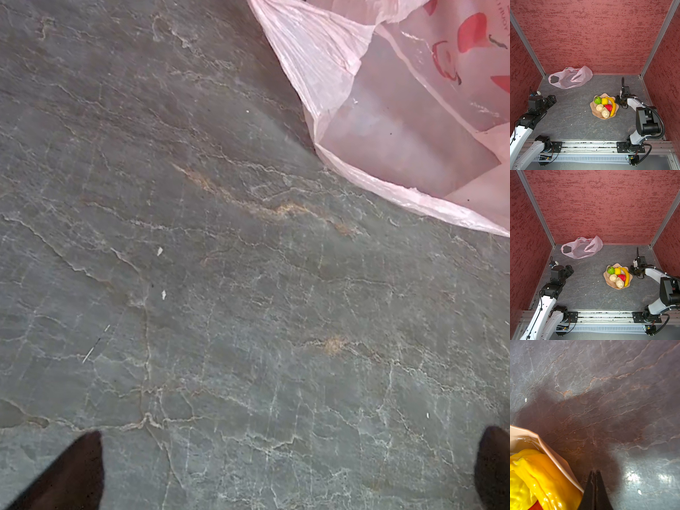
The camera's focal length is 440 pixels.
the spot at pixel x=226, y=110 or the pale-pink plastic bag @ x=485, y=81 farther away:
The pale-pink plastic bag @ x=485, y=81
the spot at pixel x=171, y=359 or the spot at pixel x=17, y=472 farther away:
The spot at pixel x=171, y=359
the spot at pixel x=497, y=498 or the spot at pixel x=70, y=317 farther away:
The spot at pixel x=70, y=317
